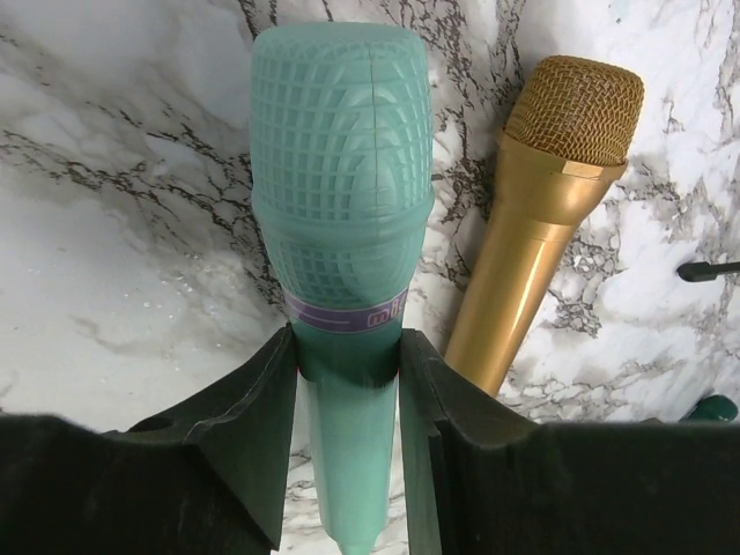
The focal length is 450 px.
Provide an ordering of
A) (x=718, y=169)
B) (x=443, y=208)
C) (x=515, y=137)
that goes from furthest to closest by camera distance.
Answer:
(x=718, y=169) → (x=443, y=208) → (x=515, y=137)

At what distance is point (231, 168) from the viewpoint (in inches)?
5.76

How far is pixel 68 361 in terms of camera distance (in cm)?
15.4

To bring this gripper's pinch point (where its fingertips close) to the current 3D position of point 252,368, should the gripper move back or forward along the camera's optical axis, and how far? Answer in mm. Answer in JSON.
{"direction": "back", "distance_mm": 45}

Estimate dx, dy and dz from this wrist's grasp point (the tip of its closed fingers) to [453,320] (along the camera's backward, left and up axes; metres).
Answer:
(-0.091, -0.049, -0.001)

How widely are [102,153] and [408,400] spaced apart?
109mm

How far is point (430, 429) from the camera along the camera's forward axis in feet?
0.25

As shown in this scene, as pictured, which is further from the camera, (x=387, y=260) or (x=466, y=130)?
(x=466, y=130)

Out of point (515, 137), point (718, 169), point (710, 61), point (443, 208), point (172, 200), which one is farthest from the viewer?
point (718, 169)

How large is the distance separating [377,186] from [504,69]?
0.12 m

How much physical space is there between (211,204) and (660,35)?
21.1cm

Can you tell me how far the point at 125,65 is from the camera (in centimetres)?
11.9

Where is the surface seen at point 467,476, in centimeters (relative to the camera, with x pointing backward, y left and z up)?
(-5.2, -1.1, -2.2)

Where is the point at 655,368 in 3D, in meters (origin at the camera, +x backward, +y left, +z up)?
(-0.416, -0.262, -0.079)

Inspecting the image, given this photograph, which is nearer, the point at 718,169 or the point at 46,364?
the point at 46,364

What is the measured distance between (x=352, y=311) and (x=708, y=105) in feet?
0.84

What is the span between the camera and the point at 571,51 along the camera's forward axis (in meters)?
0.19

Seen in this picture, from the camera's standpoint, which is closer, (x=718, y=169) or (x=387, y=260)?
(x=387, y=260)

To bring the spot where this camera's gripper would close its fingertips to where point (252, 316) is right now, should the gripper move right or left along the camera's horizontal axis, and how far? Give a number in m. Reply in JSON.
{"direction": "left", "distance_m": 0.041}

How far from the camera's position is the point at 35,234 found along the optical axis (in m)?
0.13

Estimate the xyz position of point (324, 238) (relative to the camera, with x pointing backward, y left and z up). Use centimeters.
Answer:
(-9.8, 1.0, 1.0)

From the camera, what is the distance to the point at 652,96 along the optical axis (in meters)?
0.22

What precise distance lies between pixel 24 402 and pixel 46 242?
2.47 inches

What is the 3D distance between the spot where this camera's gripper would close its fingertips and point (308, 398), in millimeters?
25

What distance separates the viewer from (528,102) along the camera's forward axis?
16.2 cm

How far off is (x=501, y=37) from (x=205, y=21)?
10.6 centimetres

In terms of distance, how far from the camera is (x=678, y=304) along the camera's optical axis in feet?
1.20
